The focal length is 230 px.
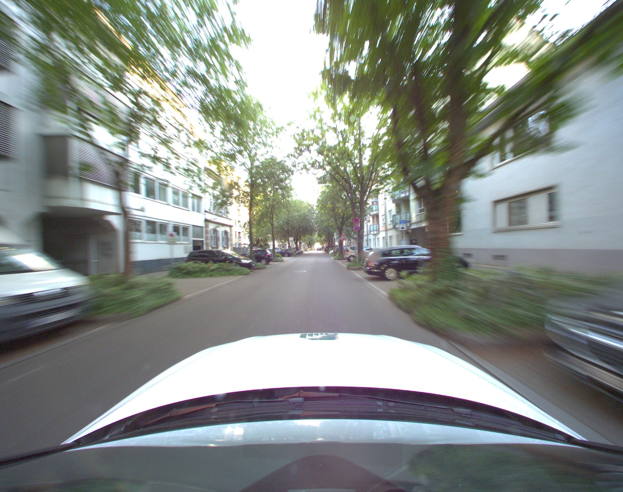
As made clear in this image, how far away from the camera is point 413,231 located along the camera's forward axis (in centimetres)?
2315

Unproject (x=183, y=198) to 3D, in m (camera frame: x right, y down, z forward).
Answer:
(-11.30, -3.91, 19.87)

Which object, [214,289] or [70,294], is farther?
[214,289]

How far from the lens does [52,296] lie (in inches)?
160

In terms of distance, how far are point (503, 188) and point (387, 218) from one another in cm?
1844

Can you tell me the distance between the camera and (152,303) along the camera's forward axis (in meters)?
6.20

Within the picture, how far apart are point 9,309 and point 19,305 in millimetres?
115

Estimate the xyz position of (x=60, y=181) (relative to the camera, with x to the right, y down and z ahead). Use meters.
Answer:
(-10.64, -2.60, 9.70)

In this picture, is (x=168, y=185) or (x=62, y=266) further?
(x=168, y=185)

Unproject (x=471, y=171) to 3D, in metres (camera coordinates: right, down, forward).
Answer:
(3.48, -1.60, 5.20)

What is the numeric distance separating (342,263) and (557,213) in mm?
14001

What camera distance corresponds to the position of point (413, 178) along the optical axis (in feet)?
17.8

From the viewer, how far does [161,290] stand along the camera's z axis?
275 inches

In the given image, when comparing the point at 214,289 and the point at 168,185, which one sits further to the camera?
the point at 214,289

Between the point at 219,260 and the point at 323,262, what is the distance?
365 inches

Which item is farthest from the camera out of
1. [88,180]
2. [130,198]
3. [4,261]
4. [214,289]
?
[130,198]

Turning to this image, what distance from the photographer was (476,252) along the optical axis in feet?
42.1

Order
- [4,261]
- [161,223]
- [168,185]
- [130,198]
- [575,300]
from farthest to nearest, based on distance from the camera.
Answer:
[161,223], [130,198], [168,185], [4,261], [575,300]

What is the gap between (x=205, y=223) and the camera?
23.2 m

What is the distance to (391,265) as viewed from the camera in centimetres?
1008

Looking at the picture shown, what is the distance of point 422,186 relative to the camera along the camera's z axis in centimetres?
517

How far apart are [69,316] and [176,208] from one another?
1624 centimetres

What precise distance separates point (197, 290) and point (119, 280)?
234cm
